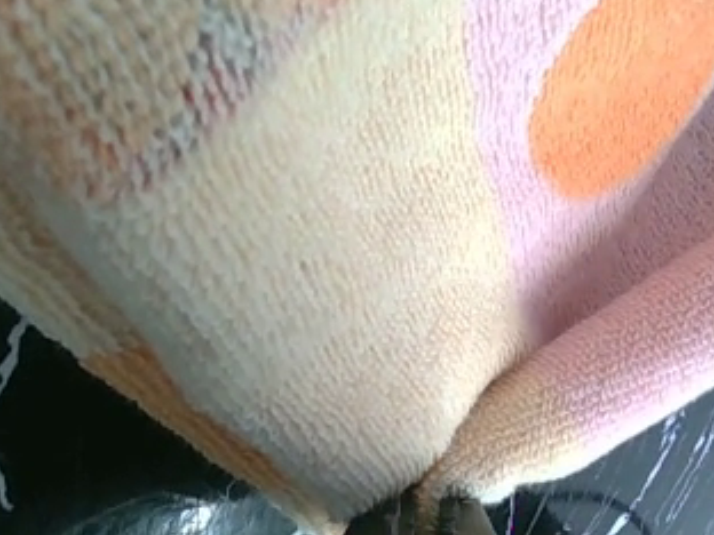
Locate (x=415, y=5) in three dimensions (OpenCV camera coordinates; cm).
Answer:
(0.6, -2.7, 9.8)

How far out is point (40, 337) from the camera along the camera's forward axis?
95 millimetres

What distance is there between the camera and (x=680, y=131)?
0.147m

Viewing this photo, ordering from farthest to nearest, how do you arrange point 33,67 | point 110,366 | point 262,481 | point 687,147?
point 687,147, point 262,481, point 110,366, point 33,67

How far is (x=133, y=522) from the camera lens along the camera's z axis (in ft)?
0.379

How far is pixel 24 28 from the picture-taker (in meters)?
0.073

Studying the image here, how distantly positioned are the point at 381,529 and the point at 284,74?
5.7 centimetres

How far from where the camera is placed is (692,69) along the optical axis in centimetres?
14.1

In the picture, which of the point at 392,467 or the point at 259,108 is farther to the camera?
the point at 392,467

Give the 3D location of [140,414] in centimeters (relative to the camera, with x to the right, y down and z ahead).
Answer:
(-2.6, 1.8, 10.9)

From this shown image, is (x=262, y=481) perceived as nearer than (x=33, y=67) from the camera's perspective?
No

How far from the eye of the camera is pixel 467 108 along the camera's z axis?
113 millimetres

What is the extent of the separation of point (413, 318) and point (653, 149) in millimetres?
55

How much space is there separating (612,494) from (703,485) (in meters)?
0.119

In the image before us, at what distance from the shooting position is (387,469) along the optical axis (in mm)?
124

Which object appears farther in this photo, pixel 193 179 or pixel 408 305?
pixel 408 305

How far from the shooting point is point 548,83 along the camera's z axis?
0.394 feet

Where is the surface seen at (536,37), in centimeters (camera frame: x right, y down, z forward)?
(2.3, -2.9, 11.5)

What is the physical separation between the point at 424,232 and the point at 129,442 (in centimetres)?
4.5

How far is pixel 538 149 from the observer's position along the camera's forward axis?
126 mm

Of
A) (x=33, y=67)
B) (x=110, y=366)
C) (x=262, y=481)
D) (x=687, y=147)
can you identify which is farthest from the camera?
(x=687, y=147)

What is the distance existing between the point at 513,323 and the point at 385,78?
5.2 centimetres

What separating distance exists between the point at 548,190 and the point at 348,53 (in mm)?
47
